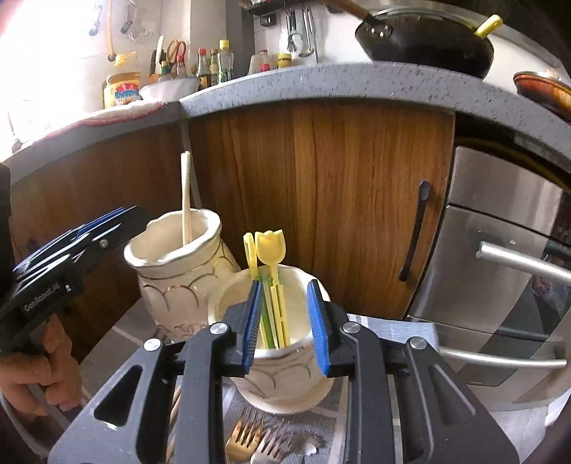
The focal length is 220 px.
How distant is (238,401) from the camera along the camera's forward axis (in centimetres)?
16.8

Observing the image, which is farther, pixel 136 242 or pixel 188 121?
pixel 188 121

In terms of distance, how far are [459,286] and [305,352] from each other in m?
0.29

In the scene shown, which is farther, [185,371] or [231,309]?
[231,309]

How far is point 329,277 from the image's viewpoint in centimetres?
37.9

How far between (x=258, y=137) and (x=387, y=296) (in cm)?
33.5

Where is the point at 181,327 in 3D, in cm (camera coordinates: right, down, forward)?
(-7.6, 7.0, 14.2)

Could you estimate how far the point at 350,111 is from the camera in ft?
0.77

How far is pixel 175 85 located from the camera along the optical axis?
43.2 centimetres

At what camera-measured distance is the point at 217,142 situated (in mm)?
369

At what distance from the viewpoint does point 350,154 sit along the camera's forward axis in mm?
264

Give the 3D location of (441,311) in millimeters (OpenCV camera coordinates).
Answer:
(269, 132, 284)

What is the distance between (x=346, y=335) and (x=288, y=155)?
28.9 centimetres

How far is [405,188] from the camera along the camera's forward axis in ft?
0.80

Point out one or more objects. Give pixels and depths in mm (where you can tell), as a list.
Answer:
- wooden cabinet door (339, 200): 303 mm
- chopstick jar (171, 281): 132 mm
- steel oven (499, 250)
- yellow tulip-topped utensil (270, 246): 145 mm

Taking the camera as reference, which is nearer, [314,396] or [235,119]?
[314,396]

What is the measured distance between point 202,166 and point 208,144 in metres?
0.06

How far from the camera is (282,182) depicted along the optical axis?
1.119ft
